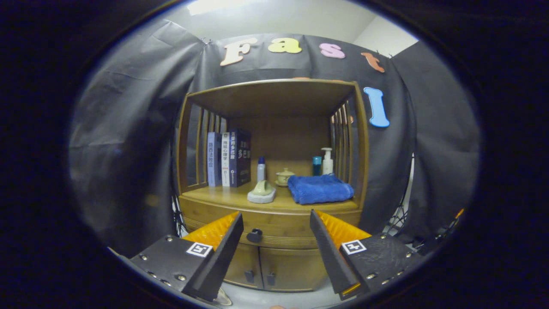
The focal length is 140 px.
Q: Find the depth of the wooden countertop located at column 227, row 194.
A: 0.437 meters
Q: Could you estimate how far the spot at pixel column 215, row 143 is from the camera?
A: 0.522 meters
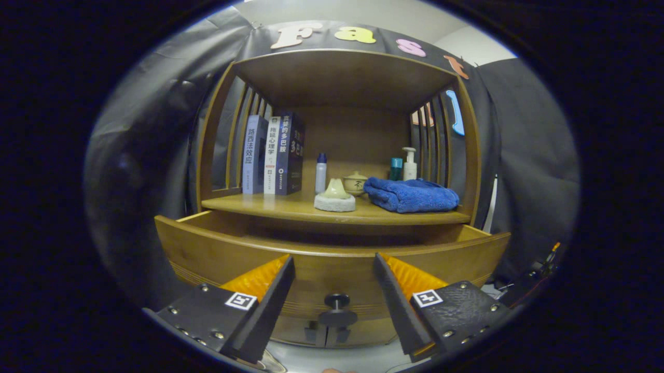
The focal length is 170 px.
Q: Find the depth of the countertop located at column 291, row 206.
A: 0.303 meters
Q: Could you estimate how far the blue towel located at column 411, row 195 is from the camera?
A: 0.277 meters
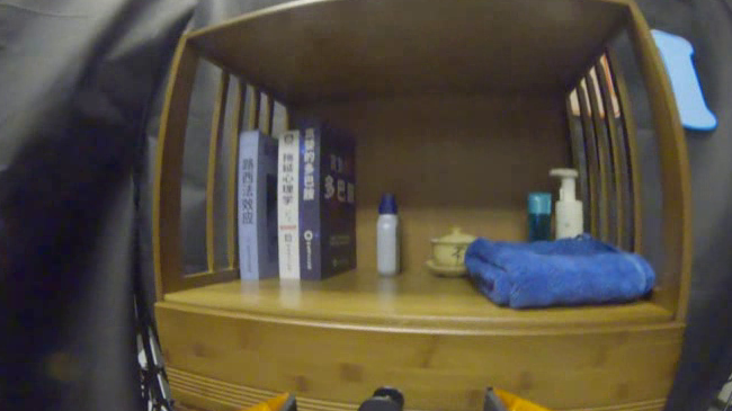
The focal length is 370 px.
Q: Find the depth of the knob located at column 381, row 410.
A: 0.246 meters
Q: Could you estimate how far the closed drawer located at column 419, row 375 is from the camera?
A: 0.269 meters
